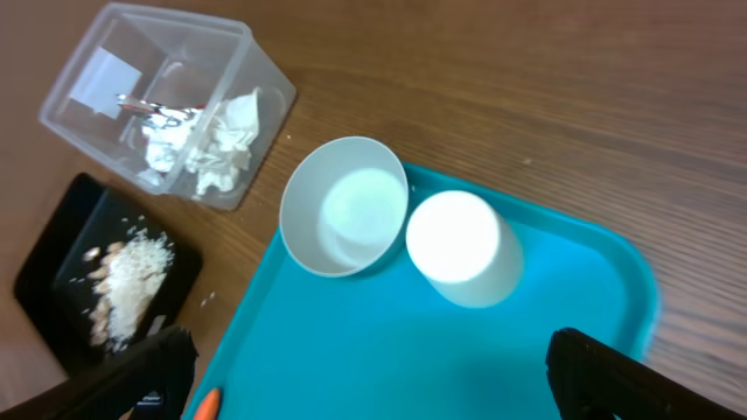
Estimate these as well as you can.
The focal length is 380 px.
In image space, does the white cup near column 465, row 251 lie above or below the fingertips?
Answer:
above
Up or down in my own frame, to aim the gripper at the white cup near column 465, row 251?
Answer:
down
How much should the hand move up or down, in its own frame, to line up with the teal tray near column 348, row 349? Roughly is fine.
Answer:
0.17m down
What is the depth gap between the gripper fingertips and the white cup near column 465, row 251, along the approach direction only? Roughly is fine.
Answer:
0.12m
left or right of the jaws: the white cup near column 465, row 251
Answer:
right
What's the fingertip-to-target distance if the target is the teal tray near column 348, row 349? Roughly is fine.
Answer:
0.24m
